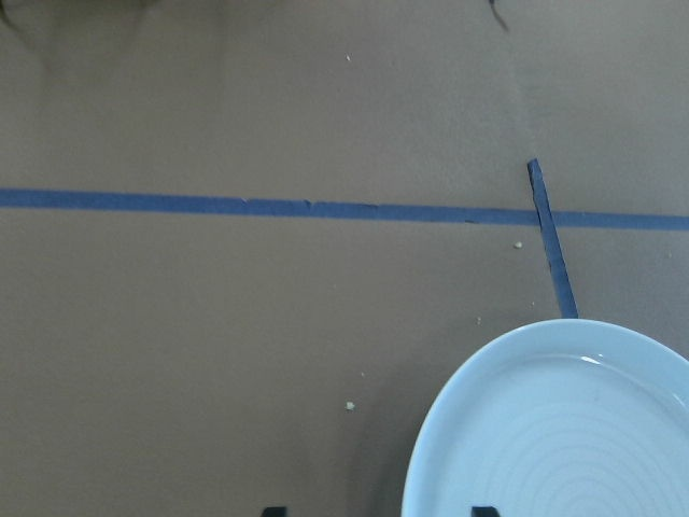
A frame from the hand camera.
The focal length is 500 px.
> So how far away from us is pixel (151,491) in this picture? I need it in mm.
192mm
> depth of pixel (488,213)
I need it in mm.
277mm
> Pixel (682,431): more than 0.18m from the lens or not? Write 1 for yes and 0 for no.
1
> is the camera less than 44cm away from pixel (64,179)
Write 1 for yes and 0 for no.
1
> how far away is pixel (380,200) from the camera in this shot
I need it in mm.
266mm
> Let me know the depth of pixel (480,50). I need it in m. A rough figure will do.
0.33m
